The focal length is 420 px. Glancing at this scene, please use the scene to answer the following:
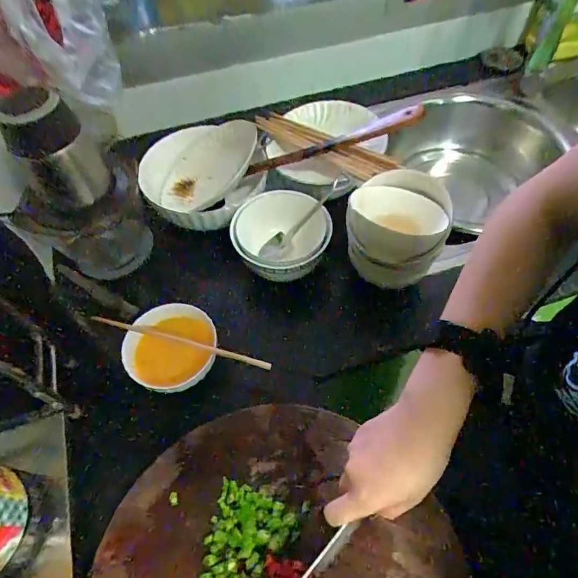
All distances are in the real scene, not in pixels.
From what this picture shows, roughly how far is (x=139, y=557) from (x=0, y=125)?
0.488 metres

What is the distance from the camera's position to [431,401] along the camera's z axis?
329 millimetres

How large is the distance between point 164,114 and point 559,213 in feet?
3.052

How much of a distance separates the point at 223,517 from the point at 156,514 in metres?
0.070

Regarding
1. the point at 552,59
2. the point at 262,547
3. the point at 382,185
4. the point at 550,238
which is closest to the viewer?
the point at 550,238

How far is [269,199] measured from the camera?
608 mm

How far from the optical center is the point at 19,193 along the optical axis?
0.527 meters

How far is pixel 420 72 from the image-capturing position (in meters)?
0.889

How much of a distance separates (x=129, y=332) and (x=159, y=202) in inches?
9.93

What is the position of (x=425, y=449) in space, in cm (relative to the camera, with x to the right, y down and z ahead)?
(10.5, 12.3, 32.5)

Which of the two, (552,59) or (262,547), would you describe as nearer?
(262,547)

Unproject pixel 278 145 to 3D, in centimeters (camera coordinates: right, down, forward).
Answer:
(-1.8, -23.2, 68.3)

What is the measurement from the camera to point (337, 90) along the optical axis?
35.93 inches

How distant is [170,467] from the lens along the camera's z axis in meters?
0.452

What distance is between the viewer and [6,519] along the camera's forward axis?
1.243 feet

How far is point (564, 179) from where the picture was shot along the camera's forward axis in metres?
0.329

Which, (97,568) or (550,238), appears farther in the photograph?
(97,568)

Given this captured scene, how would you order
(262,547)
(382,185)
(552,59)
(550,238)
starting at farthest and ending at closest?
(552,59)
(382,185)
(262,547)
(550,238)

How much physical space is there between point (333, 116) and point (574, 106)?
1.886ft

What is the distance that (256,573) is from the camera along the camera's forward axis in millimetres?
399

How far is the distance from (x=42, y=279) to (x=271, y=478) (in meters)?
0.380

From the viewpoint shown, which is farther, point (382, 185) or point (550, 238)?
point (382, 185)

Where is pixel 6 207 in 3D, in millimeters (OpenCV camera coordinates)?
(-352, -102, 528)
